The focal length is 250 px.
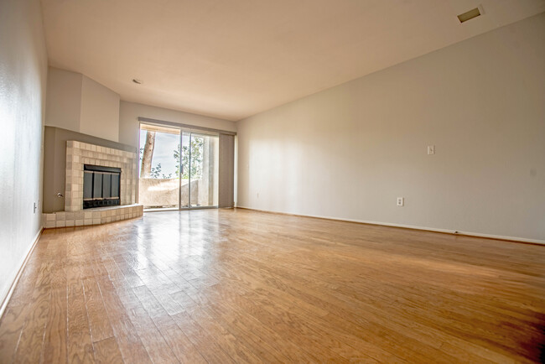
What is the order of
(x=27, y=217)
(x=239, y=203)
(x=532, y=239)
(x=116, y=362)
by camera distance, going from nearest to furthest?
(x=116, y=362), (x=27, y=217), (x=532, y=239), (x=239, y=203)

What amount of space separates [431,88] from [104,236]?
4.65 meters

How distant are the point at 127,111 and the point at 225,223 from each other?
3516 millimetres

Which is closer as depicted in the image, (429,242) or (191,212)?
(429,242)

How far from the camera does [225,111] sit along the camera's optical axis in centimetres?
639

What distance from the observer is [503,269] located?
6.24 ft

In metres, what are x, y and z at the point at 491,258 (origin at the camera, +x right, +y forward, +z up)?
(1.90, 2.18, -0.66)

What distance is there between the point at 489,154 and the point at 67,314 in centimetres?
411

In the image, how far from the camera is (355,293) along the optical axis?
4.80ft

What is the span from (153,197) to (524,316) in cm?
684

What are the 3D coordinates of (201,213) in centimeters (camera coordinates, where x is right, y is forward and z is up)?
(-160, 568, -71)

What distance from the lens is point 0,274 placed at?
1309mm

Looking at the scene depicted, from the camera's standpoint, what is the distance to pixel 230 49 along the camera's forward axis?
3414 mm

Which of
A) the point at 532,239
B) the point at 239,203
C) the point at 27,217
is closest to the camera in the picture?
the point at 27,217

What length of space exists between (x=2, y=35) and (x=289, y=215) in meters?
4.65

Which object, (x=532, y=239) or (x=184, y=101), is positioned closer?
(x=532, y=239)

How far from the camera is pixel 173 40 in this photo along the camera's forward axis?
3.22 metres

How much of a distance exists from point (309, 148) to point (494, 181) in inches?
116

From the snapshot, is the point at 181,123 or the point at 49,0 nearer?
the point at 49,0

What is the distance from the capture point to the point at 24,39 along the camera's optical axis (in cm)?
186

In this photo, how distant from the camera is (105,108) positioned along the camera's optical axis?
15.5 ft

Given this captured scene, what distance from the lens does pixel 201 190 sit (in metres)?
6.73

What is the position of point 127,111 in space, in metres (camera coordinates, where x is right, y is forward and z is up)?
(-3.16, 5.50, 1.55)
